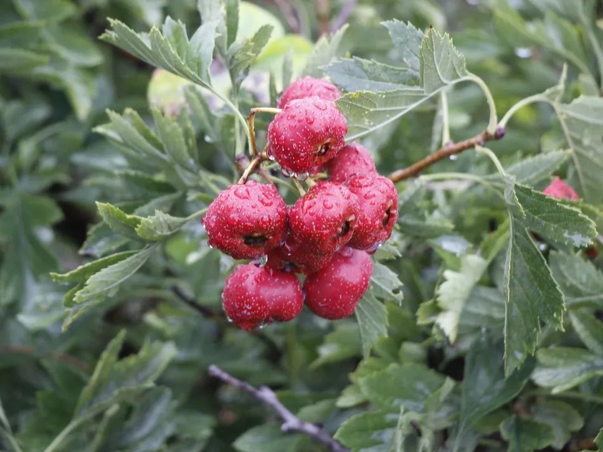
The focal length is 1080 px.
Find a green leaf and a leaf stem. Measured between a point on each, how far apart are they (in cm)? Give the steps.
Green leaf: pixel (527, 297), depth ≈ 21.5 cm
Leaf stem: pixel (489, 102), depth ≈ 23.0 cm
Offset in the image plane ≈ 4.1 cm
Depth offset = 23.0 − 21.5 = 1.5 cm
Distance = √(offset in the image plane² + depth offset²) = √(4.1² + 1.5²) = 4.4 cm
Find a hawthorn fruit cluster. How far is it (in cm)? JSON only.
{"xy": [309, 223], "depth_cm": 19.7}
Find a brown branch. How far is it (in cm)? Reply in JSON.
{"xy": [446, 154], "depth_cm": 23.2}
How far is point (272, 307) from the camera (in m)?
0.210
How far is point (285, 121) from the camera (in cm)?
20.1
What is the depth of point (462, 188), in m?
0.267
